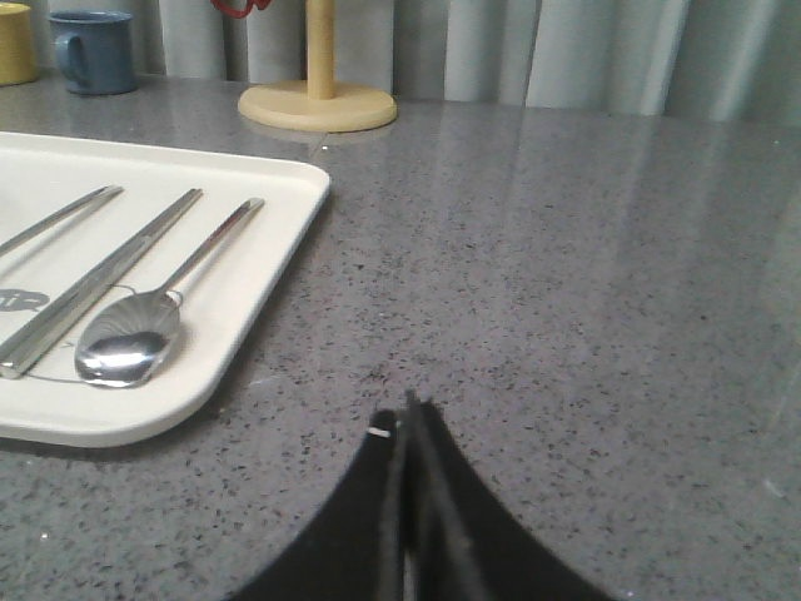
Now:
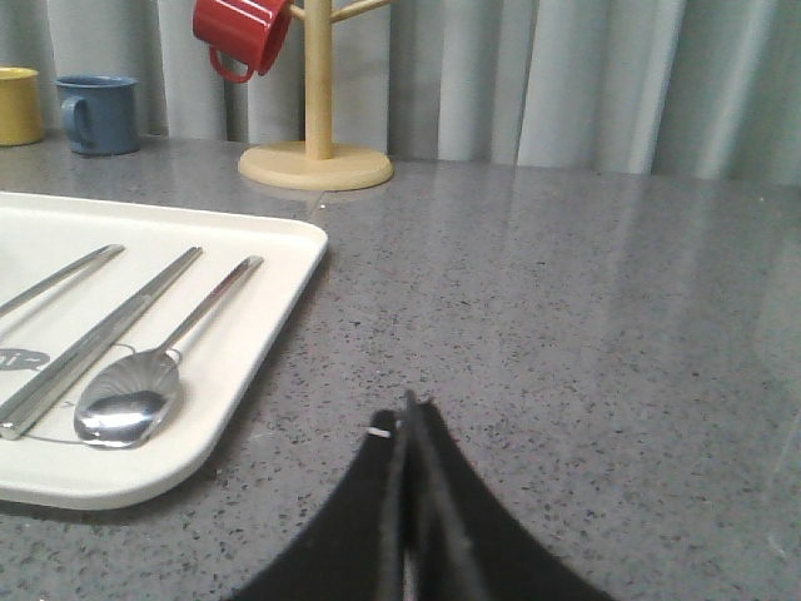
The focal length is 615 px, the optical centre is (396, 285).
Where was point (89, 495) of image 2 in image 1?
[91, 432]
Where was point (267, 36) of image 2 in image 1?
out of view
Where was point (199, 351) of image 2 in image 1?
[200, 292]
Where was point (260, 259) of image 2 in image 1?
[262, 202]
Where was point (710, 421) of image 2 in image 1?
[717, 363]
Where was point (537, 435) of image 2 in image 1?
[542, 376]
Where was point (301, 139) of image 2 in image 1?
[302, 78]
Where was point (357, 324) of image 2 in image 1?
[360, 267]
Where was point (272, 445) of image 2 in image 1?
[275, 385]
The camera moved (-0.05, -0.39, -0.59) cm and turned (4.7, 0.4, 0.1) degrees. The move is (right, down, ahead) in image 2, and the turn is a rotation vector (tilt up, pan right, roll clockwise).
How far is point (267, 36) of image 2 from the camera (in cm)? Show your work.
Same point in image 1: out of view, so can't triangulate
Estimated depth ≈ 55.3 cm
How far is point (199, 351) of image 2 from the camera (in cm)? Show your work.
Same point in image 1: (200, 292)
Lens distortion: small
Without the rotation = (200, 292) rotated by (-4.7, -0.4, -0.1) degrees = (194, 343)
Shift in y = 343 - 351 = -8 px, too small to triangulate
Estimated depth ≈ 29.9 cm
